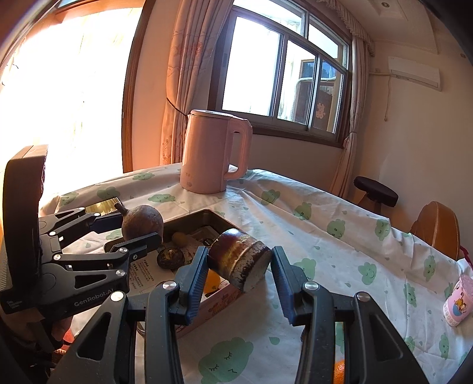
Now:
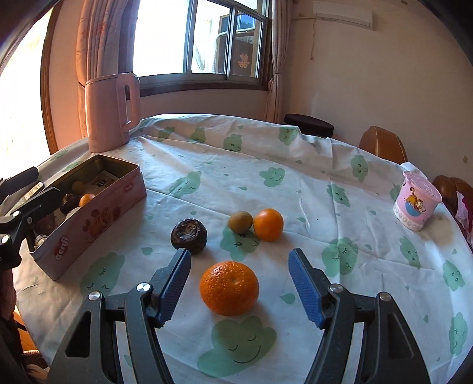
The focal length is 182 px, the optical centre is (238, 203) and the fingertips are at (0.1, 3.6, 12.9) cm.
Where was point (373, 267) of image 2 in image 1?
[419, 358]
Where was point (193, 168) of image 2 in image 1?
[306, 253]
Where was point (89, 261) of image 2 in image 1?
[209, 341]
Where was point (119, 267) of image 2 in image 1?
[248, 353]
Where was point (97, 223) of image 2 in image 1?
[222, 304]
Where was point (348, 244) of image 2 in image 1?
[410, 342]
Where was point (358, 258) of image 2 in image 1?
[413, 352]
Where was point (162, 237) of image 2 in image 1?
[287, 328]
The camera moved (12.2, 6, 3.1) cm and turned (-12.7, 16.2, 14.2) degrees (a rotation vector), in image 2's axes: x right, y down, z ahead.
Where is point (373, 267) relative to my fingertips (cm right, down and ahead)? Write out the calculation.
Same point in image 1: (419, 358)
Lens distortion: too large to triangulate
Estimated depth ≈ 16.8 cm
Right of the camera ≈ 16.7 cm
Down from the camera ≈ 7.8 cm
From the fingertips = (right, down, depth) - fingertips = (16.7, 7.8, 16.8) - (0.1, 3.6, 12.9) = (16.6, 4.2, 3.9) cm
Between the fingers? no
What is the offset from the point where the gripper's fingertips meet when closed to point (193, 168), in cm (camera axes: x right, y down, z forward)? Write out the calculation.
Same point in image 1: (306, 253)
Lens distortion: too large to triangulate
Estimated depth ≈ 31.4 cm
Right of the camera ≈ -8.1 cm
Down from the camera ≈ -6.3 cm
From the fingertips = (right, down, depth) - fingertips = (-8.1, -6.3, 31.4) - (0.1, 3.6, 12.9) = (-8.2, -9.9, 18.5) cm
Between the fingers? no
